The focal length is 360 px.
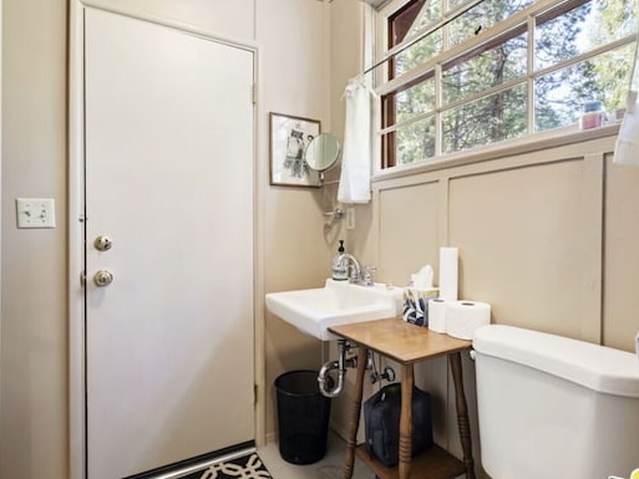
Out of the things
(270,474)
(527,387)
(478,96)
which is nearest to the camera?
(527,387)

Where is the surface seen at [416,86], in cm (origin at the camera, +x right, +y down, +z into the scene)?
(44, -69, 161)

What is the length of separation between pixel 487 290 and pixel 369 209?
2.36 feet

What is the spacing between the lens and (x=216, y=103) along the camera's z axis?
1699 millimetres

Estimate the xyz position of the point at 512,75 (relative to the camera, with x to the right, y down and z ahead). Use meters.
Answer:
(0.66, -0.56, 1.21)

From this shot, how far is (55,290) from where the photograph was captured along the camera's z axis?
4.61 ft

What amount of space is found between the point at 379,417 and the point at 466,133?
1102 mm

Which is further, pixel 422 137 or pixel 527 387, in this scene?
pixel 422 137

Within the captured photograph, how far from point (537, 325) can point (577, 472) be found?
16.6 inches

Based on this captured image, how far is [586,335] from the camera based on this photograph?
94 cm

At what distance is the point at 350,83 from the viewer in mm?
1741

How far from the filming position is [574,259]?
98cm

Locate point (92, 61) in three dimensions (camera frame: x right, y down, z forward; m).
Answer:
(-0.90, -0.71, 1.45)

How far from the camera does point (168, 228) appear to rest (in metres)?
1.60

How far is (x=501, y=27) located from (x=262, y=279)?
1.42m

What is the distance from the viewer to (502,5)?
4.11ft

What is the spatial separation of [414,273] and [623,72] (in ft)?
2.99

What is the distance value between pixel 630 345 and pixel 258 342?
145 cm

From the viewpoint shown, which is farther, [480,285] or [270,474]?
[270,474]

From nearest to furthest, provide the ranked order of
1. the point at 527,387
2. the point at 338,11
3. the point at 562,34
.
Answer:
the point at 527,387 → the point at 562,34 → the point at 338,11

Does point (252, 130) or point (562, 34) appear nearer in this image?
point (562, 34)

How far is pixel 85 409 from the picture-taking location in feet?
4.72

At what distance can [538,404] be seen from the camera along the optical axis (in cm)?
81
